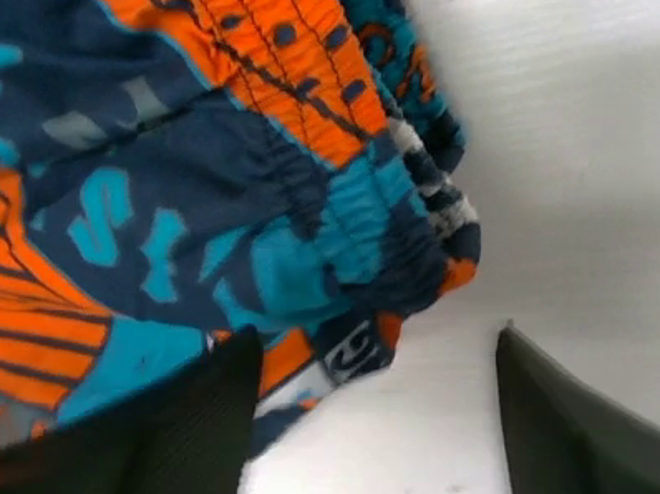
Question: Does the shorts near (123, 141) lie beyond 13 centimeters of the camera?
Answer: Yes.

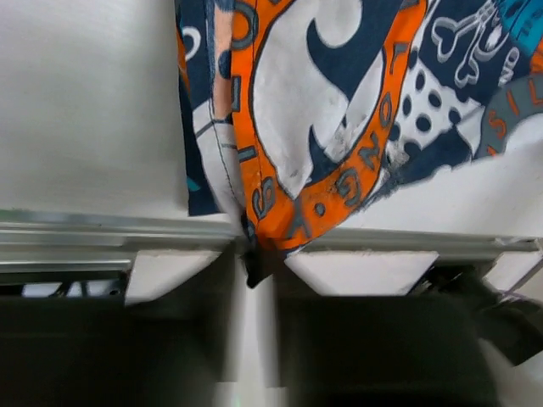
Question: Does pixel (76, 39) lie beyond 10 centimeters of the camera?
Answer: Yes.

